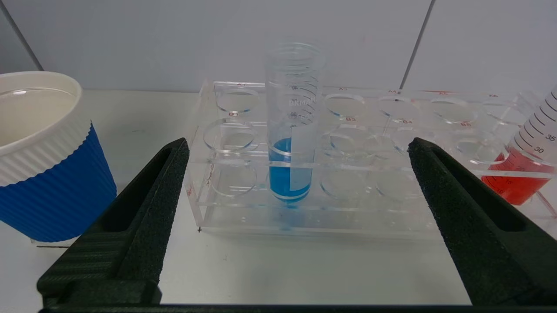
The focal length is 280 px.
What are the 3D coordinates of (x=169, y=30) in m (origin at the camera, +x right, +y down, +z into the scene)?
(-0.107, -0.126, 0.282)

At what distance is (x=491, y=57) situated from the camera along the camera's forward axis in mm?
292

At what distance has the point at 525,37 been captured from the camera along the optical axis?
27.7cm

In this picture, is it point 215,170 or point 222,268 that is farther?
point 215,170

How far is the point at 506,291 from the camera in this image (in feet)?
0.21

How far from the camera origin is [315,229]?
221 millimetres

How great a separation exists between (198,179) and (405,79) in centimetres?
24.6

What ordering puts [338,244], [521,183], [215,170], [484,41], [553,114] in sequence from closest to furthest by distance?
[553,114], [521,183], [338,244], [215,170], [484,41]

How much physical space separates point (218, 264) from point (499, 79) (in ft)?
1.16

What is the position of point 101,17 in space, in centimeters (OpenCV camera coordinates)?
(-17.2, -13.6, 27.5)

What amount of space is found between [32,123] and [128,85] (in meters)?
0.17

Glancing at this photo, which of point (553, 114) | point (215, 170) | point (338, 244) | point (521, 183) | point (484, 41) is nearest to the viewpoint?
point (553, 114)

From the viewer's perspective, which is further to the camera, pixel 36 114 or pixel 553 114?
pixel 36 114

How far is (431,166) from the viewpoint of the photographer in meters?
0.10

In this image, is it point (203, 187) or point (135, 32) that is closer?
point (203, 187)

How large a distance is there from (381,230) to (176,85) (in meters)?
0.27

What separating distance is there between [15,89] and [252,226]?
0.19 m

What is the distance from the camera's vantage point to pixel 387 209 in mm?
229

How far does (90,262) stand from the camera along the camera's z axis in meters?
0.06

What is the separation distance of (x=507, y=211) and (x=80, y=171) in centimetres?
21.8

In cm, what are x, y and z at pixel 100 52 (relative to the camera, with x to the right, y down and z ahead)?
(-19.0, -11.1, 30.2)

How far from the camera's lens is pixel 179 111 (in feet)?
1.04

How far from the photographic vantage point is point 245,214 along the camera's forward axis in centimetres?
23.0
